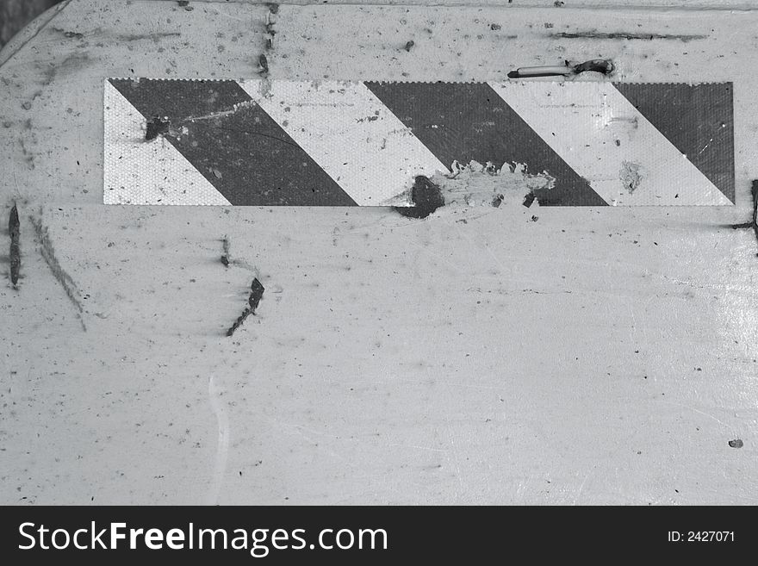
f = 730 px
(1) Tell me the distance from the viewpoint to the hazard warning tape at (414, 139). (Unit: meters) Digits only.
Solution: 0.817
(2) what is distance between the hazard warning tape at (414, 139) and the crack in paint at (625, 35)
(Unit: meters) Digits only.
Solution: 0.267
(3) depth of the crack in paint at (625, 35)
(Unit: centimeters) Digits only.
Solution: 82.6
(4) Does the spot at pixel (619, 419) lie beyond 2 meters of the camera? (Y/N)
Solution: N
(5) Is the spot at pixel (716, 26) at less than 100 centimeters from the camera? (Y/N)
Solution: Y
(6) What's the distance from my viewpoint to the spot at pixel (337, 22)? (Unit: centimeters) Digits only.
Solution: 81.5
